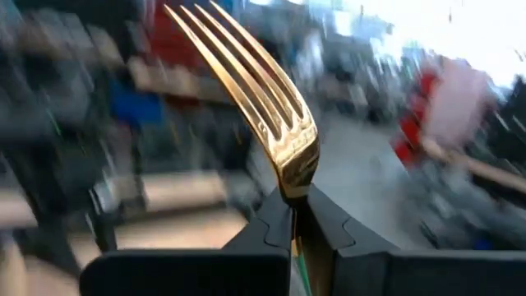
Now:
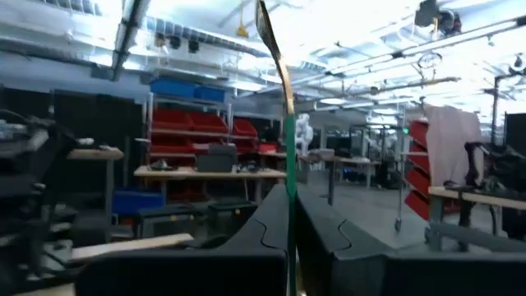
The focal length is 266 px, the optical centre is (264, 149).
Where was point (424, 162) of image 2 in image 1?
[420, 110]
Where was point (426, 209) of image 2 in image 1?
[410, 157]
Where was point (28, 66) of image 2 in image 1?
out of view
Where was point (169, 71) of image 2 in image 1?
out of view
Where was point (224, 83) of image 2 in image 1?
out of view
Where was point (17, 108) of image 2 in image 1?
out of view
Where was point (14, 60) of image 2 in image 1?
out of view
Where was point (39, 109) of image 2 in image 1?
out of view
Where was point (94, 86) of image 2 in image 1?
out of view
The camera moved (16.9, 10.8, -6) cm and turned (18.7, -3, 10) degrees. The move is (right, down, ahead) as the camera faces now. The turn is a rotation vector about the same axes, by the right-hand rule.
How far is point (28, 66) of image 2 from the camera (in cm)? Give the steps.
Same point in image 1: out of view, so can't triangulate
Estimated depth ~ 384.2 cm
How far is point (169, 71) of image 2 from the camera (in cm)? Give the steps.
Same point in image 1: out of view, so can't triangulate
Estimated depth ~ 446.7 cm
